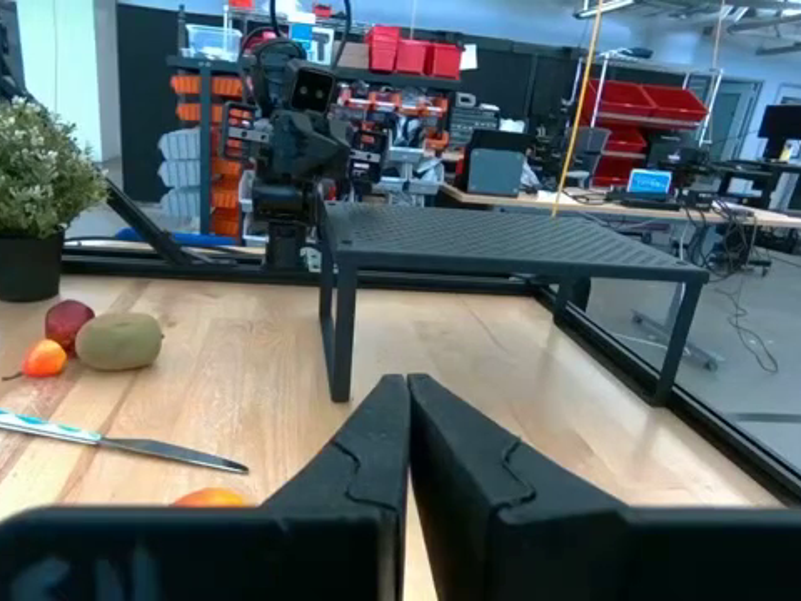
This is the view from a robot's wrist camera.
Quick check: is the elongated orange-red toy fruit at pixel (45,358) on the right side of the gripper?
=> no
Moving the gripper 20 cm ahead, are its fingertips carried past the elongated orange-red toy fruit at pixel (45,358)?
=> no
